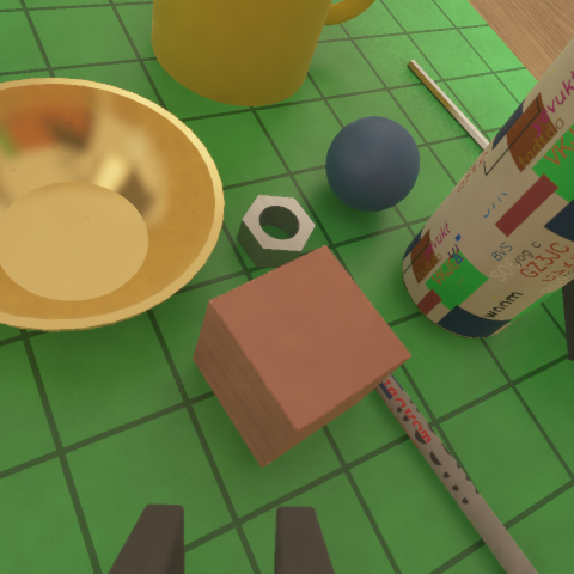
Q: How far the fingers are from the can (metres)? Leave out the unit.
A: 0.127
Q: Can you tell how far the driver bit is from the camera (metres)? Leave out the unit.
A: 0.296
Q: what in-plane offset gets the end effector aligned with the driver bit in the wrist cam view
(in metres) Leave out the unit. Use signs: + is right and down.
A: (0.104, -0.100)
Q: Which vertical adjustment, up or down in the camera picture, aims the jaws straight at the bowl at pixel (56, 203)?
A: up
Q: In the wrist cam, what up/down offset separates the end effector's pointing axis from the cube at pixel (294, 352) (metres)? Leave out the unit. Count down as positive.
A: -0.017
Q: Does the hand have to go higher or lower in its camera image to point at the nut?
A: up
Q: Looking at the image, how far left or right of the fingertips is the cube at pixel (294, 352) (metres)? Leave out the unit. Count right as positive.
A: 0.014
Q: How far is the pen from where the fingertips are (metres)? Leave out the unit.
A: 0.110
